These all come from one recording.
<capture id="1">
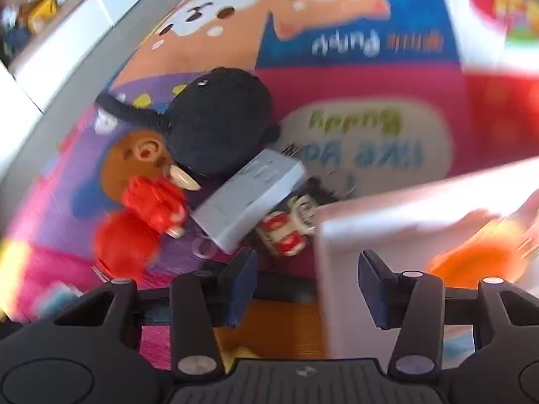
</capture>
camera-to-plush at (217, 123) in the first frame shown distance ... 24.9 centimetres
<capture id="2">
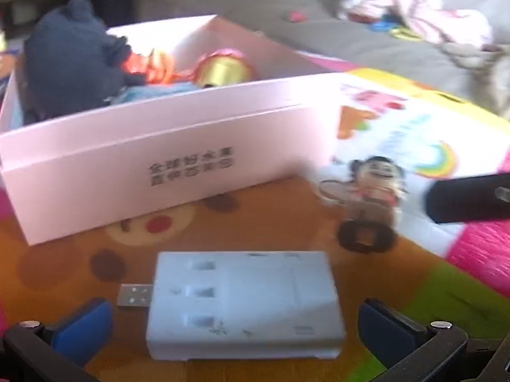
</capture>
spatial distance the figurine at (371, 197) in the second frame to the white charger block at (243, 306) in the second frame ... 9.3 centimetres
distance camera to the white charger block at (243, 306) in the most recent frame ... 14.4 centimetres
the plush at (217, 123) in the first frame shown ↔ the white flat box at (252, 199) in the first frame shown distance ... 5.9 centimetres
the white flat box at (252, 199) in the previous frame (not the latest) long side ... 7.4 centimetres
